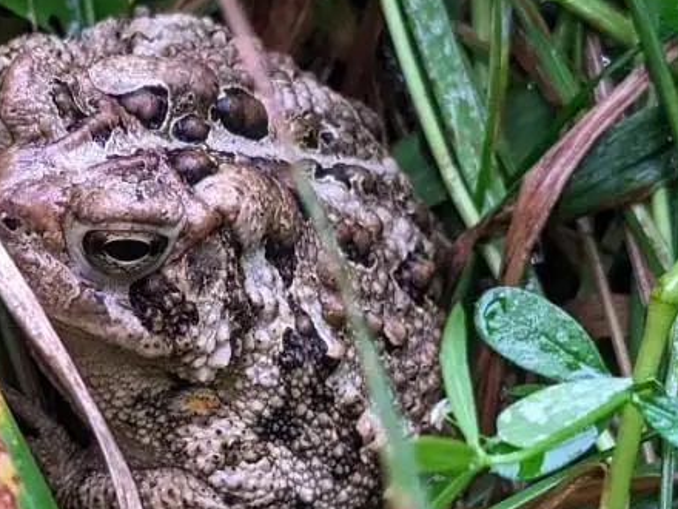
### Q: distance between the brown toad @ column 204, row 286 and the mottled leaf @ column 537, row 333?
Roughly 3.8 centimetres in a straight line.

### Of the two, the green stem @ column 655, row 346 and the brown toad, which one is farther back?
The brown toad is farther.

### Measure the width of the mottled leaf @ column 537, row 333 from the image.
Probably around 0.6 centimetres.

